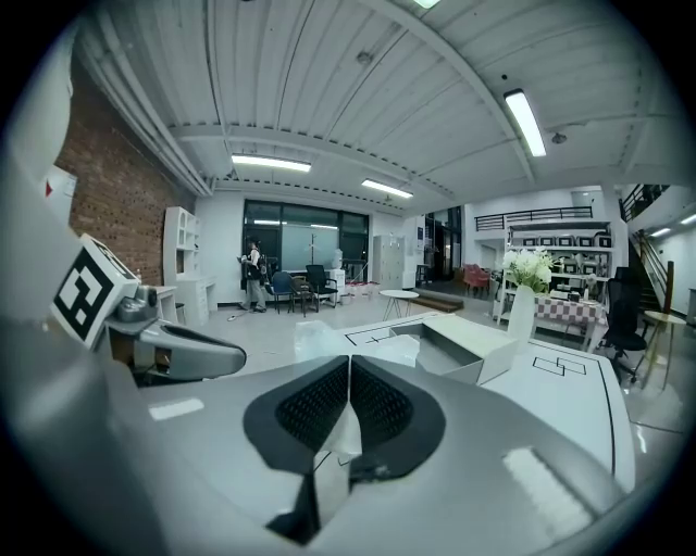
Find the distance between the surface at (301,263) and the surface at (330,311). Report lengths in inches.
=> About 61.0 in.
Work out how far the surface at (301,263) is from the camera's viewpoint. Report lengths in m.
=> About 4.076 m.
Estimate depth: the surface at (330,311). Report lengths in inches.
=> About 128.7 in.
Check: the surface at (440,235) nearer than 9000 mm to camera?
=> Yep.
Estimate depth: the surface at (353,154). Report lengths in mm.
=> About 2174 mm.
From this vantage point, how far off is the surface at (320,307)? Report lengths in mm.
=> About 3478 mm.
